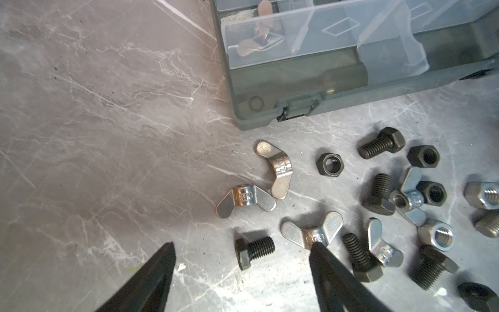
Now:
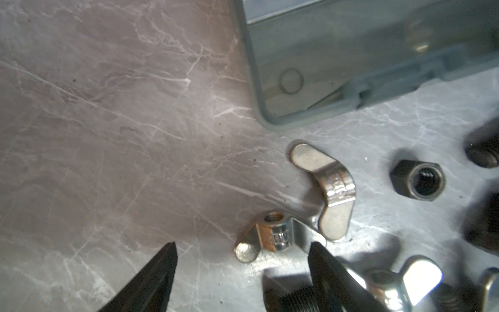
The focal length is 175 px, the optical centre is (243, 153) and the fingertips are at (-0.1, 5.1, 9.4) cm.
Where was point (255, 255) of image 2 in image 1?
[230, 212]
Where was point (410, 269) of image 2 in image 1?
[326, 218]
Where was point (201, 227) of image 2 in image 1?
[193, 196]
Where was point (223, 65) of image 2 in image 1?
[215, 91]
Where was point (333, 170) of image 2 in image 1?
[279, 156]
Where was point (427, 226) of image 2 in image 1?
[339, 196]
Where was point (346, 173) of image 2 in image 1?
[287, 157]
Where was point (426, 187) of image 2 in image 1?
[334, 169]
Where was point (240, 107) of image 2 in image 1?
[224, 117]
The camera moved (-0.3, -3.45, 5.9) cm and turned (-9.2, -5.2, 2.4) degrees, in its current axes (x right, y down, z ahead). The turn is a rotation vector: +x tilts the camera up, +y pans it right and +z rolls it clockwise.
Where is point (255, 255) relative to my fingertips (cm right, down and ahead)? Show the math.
Same point in image 1: (230, 212)
Lens distortion: small
Without the rotation = (230, 212) rotated by (9.2, 5.2, -2.4) degrees = (248, 182)
Parallax in y = 182 - 255 = -73 px
Pixels from centre = 182 - 153 = 29 px
Depth = (focal length · move down - pixels from centre · move ahead) / parallax = (175 · (-3.45) - 29 · 5.9) / (-73) = (-603.75 - 171.1) / (-73) = -774.85 / (-73) = 10.6 cm
Right of the camera ≈ 0.8 cm
Down from the camera ≈ 5.8 cm
Offset = (right, down, depth) - fingertips = (0.8, 5.8, 10.6) - (-0.1, 5.1, 9.4) = (0.9, 0.7, 1.2) cm
Between the fingers? maybe
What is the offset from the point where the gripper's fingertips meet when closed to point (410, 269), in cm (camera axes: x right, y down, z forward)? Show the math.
Same point in image 1: (326, 218)
Lens distortion: small
Without the rotation = (326, 218) rotated by (9.2, 5.2, -2.4) degrees = (344, 186)
Parallax in y = 186 - 269 = -83 px
Pixels from centre = 186 - 153 = 33 px
Depth = (focal length · move down - pixels from centre · move ahead) / parallax = (175 · (-3.45) - 33 · 5.9) / (-83) = (-603.75 - 194.7) / (-83) = -798.45 / (-83) = 9.6 cm
Right of the camera ≈ 9.3 cm
Down from the camera ≈ 6.0 cm
Offset = (right, down, depth) - fingertips = (9.3, 6.0, 9.6) - (-0.1, 5.1, 9.4) = (9.4, 0.9, 0.2) cm
Between the fingers? no
